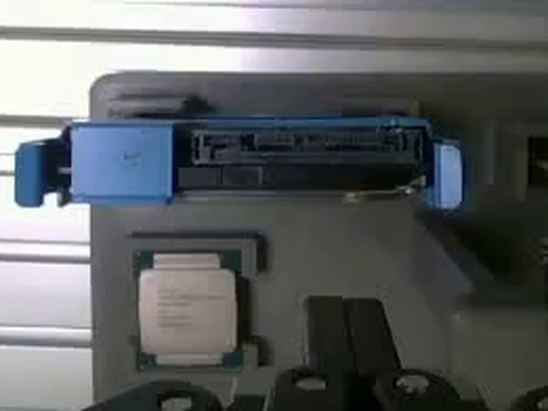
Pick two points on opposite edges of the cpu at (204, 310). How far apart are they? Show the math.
True size: about 4.3 cm
Edge pixels: (139, 310), (240, 310)
Apparent size = 240 - 139 = 101 px
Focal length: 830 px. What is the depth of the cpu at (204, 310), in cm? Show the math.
Depth = focal length * true size / apparent size = 830 * 4.3 / 101 = 35.3 cm
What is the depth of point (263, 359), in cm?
36.9
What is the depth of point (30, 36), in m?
0.38
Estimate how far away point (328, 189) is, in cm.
21.7
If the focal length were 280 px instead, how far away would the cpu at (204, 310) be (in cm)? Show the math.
Depth = focal length * true size / apparent size = 280 * 4.3 / 101 = 11.9 cm
